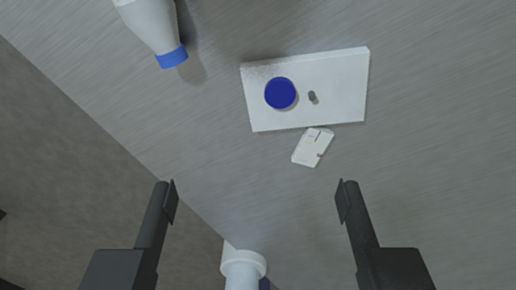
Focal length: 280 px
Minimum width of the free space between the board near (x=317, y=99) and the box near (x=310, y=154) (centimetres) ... 0.6
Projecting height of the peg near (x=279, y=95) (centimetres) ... 0.9
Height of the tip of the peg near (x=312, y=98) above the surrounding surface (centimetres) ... 1.1
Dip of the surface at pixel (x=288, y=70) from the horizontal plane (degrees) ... 0
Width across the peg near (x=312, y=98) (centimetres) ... 0.8
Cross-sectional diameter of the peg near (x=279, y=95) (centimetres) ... 3.4
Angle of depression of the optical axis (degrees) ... 52
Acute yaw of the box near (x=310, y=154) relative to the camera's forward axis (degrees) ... 15
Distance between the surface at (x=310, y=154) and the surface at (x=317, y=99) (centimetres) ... 8.3
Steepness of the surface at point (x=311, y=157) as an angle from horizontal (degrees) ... 0
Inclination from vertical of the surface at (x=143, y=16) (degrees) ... 81
